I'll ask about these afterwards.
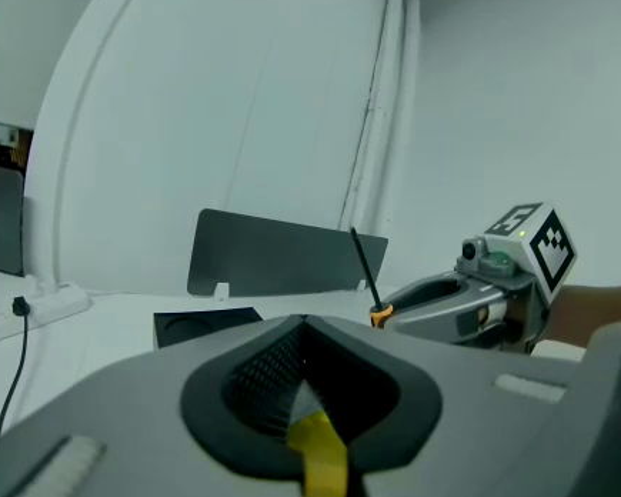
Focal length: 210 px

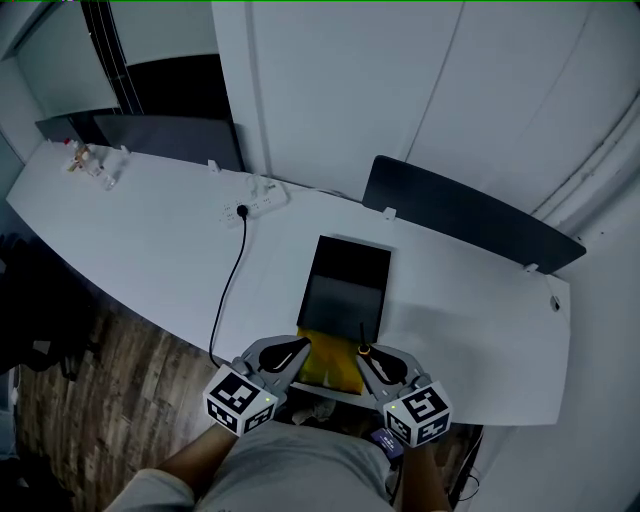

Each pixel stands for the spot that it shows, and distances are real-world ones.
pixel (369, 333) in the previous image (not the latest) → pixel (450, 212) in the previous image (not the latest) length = 1.034 m
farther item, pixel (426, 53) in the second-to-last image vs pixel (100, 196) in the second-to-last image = pixel (426, 53) in the second-to-last image
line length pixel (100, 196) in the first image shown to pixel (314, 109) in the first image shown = 0.747 m
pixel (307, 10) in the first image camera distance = 0.529 m
